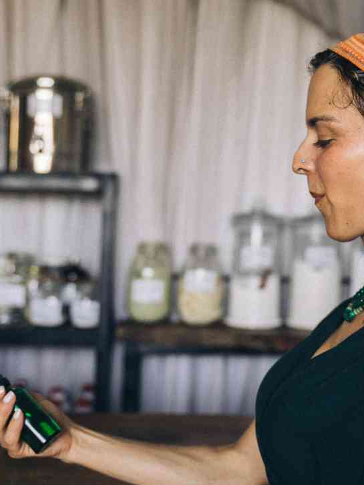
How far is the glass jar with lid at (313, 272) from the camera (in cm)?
221.3
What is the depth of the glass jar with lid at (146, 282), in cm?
222.3
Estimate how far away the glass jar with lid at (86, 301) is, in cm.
216.4
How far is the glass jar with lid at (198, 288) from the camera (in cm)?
222.7
